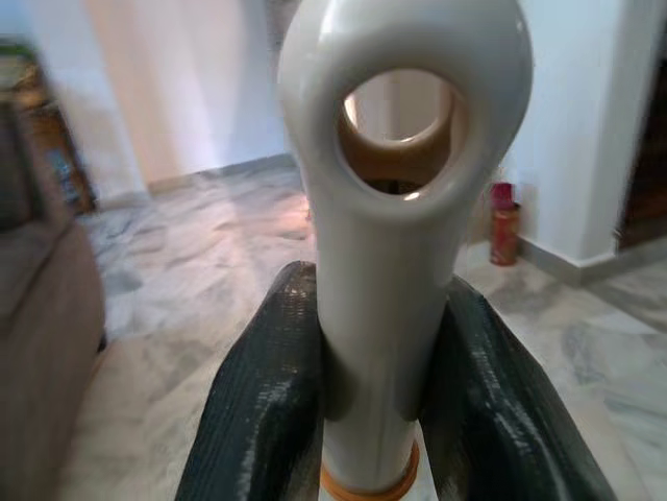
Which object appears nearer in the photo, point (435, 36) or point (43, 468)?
point (435, 36)

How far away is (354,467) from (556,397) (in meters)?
0.04

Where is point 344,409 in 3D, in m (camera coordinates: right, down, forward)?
(0.001, 0.029, 0.075)

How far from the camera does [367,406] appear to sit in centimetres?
7.4

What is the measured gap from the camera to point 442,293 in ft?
0.21

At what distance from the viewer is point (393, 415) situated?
0.08m

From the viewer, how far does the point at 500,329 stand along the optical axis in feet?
0.23

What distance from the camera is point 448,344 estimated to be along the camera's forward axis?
70 mm

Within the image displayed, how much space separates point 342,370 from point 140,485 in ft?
3.54

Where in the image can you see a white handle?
(390, 209)

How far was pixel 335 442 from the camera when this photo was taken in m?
0.08

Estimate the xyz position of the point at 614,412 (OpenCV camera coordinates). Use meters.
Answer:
(0.618, 0.367, 0.945)

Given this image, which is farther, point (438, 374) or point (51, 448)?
point (51, 448)

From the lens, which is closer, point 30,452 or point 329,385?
point 329,385

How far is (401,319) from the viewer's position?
0.06 meters

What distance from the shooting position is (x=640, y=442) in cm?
88.3

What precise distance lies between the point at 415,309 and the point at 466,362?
0.01 metres
